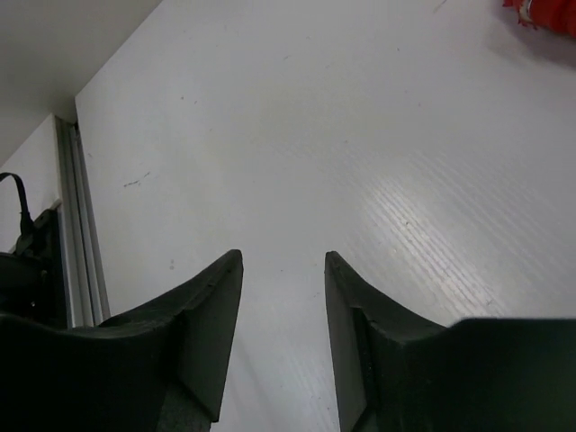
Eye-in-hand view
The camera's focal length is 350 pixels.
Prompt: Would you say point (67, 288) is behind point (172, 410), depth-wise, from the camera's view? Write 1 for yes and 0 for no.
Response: 1

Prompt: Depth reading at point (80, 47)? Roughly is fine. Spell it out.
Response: forty-nine centimetres

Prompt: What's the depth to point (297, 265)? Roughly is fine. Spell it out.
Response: twenty-four centimetres

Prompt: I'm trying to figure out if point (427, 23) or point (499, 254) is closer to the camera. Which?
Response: point (499, 254)

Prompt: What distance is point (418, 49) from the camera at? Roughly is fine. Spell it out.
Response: twenty-five centimetres

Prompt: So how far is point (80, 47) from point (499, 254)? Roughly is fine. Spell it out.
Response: fifty-seven centimetres

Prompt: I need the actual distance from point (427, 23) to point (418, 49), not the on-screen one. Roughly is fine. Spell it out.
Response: two centimetres

